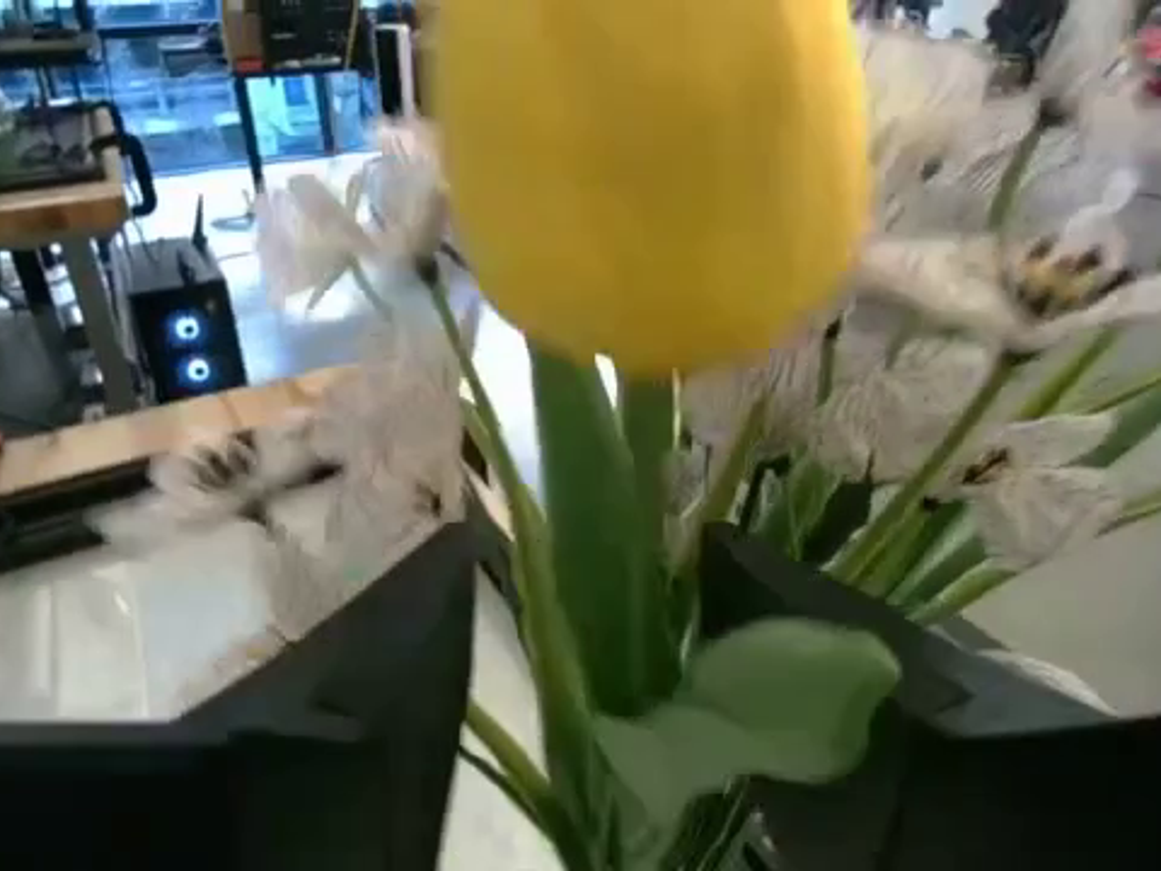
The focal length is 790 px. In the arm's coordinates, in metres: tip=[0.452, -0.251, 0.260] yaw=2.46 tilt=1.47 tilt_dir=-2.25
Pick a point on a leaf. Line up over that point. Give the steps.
Leaf: at (767, 690)
Where the gripper would land: below the picture
Gap right in the picture: about 0.016 m
Gap up in the picture: about -0.027 m (as if seen from straight overhead; perspective puts the point's pixel above the landing spot)
Picture right, in the arm's axes = (cos(yaw), sin(yaw)) = (cos(2.46), sin(2.46)) = (-0.777, 0.630)
Picture up, in the arm's axes = (-sin(yaw), cos(yaw)) = (-0.630, -0.777)
Move = gap right * picture right + gap up * picture up = 0.016 * (-0.777, 0.630) + (-0.027) * (-0.630, -0.777) = (0.005, 0.031) m
Goal = tip + move = (0.452, -0.251) + (0.005, 0.031) = (0.457, -0.220) m
Distance to move = sqrt(0.005^2 + 0.031^2) = 0.031 m
Lined up already (within 0.02 m)? 0.031 >= 0.02, so no
